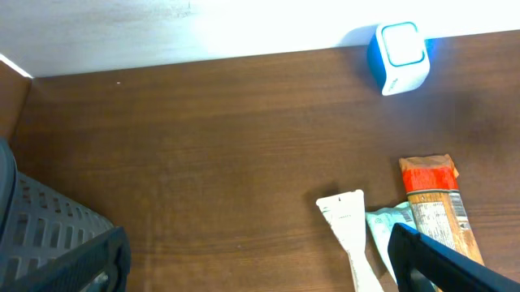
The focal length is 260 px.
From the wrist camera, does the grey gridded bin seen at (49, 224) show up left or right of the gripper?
Going by the photo, left.
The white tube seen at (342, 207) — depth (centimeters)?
Roughly 43.6cm from the viewpoint.
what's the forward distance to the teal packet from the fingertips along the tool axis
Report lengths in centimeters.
26.5cm ahead.
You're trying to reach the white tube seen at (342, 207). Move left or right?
Right, as far as I can tell.
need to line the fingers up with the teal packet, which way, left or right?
From what I can see, right.
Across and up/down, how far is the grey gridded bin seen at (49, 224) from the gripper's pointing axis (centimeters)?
Move the gripper 22.5cm to the left and 12.5cm down.
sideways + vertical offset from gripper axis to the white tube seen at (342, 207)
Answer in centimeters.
To line the gripper up with the white tube seen at (342, 207) in its own frame, it should move 13.5cm to the right and 21.0cm down.
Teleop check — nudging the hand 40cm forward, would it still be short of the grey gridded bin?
No.
